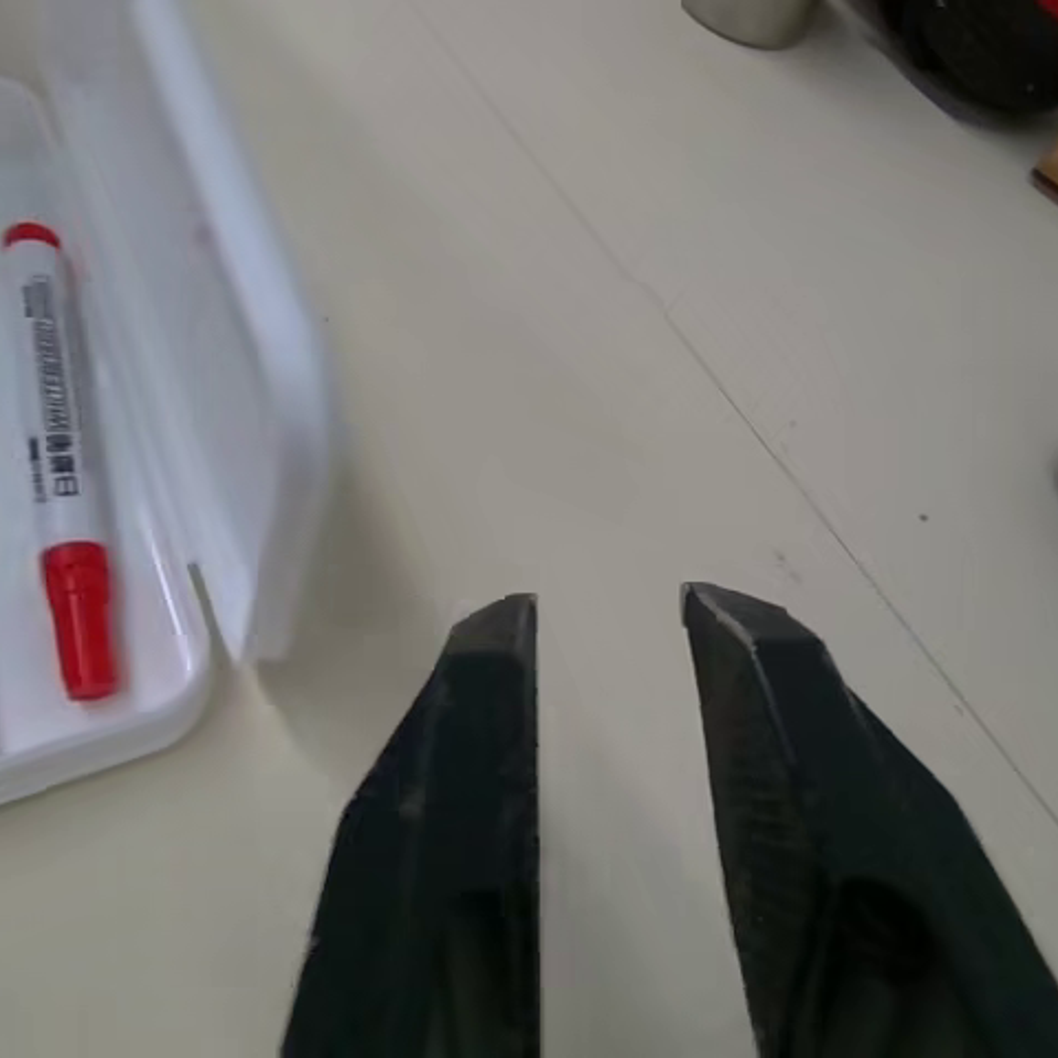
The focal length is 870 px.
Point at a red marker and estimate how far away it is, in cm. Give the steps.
Pixel: (62, 483)
Endpoints: (30, 465), (85, 457)
Apparent size = √((85 − 30)² + (465 − 457)²) = 56 px
Physical size ≈ 1.1 cm
Depth = focal length × physical size ÷ apparent size = 870 × 1.1 ÷ 56 = 17.1 cm
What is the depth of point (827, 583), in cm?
24.2
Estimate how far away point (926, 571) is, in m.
0.253
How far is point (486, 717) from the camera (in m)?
0.072
